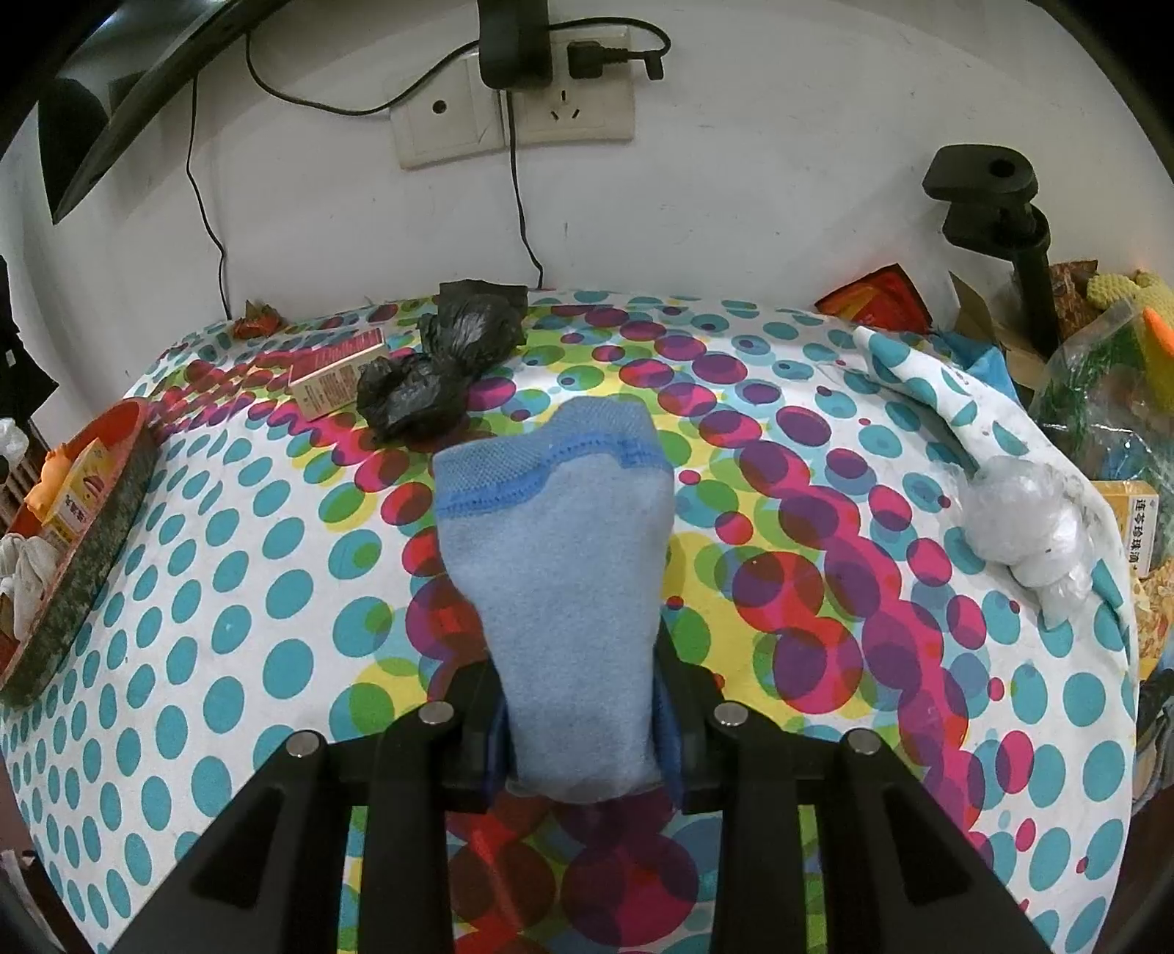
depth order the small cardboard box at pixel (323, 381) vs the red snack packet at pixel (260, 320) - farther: The red snack packet.
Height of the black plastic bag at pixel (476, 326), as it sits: 4 cm.
